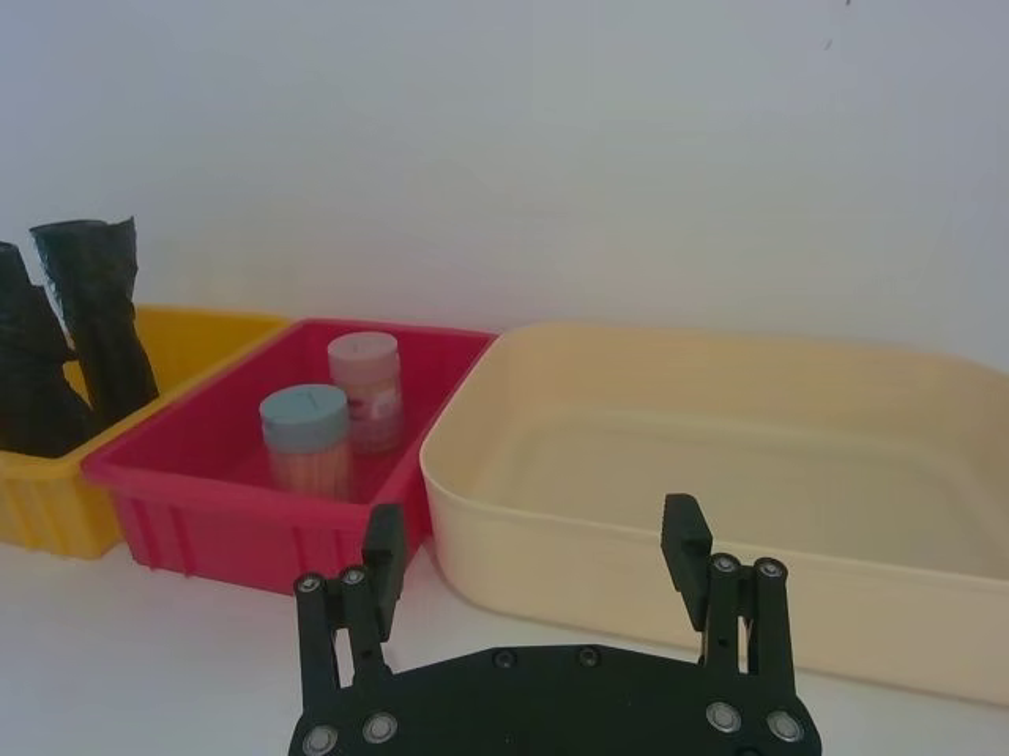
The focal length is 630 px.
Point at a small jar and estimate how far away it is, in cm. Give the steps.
Location: (306, 418)
Endpoints: (267, 445), (347, 440)
Apparent span = sqrt((347 - 267)**2 + (445 - 440)**2) = 80 px
Physical span ~ 4.4 cm
Distance = focal length * physical span / apparent span = 630 * 4.4 / 80 = 34.6 cm
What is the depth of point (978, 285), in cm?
45.4
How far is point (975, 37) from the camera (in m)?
0.40
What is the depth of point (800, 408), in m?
0.48
